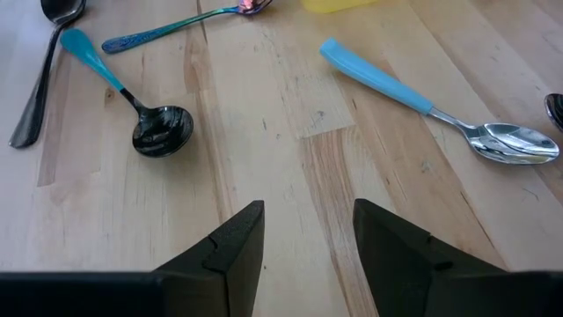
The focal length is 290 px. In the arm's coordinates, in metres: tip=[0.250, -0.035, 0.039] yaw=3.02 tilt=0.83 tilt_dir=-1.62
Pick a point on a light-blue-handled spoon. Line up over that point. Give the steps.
Light-blue-handled spoon: at (508, 143)
Where the gripper would land: (311, 241)
Gap right in the image ≈ 0.115 m
Gap up in the image ≈ 0.049 m
Image right, in the arm's axes = (cos(yaw), sin(yaw)) = (cos(3.02), sin(3.02)) = (-0.993, 0.121)
Image up, in the arm's axes = (-sin(yaw), cos(yaw)) = (-0.121, -0.993)
Move = gap right × image right + gap up × image up = 0.115 × (-0.993, 0.121) + 0.049 × (-0.121, -0.993) = (-0.120, -0.035) m
Target = tip + move = (0.250, -0.035) + (-0.120, -0.035) = (0.130, -0.070) m
Distance to move = √((-0.120)² + (-0.035)²) = 0.125 m
Lined up already (within 0.02 m)? 0.125 ≥ 0.02, so no
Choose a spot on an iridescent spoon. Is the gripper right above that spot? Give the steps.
Iridescent spoon: at (163, 31)
Where the gripper would land: (311, 241)
Gap right in the image ≈ -0.121 m
Gap up in the image ≈ 0.184 m
Image right, in the arm's axes = (cos(yaw), sin(yaw)) = (cos(3.02), sin(3.02)) = (-0.993, 0.121)
Image up, in the arm's axes = (-sin(yaw), cos(yaw)) = (-0.121, -0.993)
Move = gap right × image right + gap up × image up = -0.121 × (-0.993, 0.121) + 0.184 × (-0.121, -0.993) = (0.098, -0.197) m
Target = tip + move = (0.250, -0.035) + (0.098, -0.197) = (0.348, -0.232) m
Distance to move = √(0.098² + (-0.197)²) = 0.220 m
Lined up (within 0.02 m)? 0.220 ≥ 0.02, so no
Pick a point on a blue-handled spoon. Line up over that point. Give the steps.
Blue-handled spoon: at (163, 131)
Where the gripper would land: (311, 241)
Gap right in the image ≈ -0.091 m
Gap up in the image ≈ 0.067 m
Image right, in the arm's axes = (cos(yaw), sin(yaw)) = (cos(3.02), sin(3.02)) = (-0.993, 0.121)
Image up, in the arm's axes = (-sin(yaw), cos(yaw)) = (-0.121, -0.993)
Move = gap right × image right + gap up × image up = -0.091 × (-0.993, 0.121) + 0.067 × (-0.121, -0.993) = (0.082, -0.078) m
Target = tip + move = (0.250, -0.035) + (0.082, -0.078) = (0.332, -0.113) m
Distance to move = √(0.082² + (-0.078)²) = 0.113 m
Lined up already (within 0.02 m)? 0.113 ≥ 0.02, so no
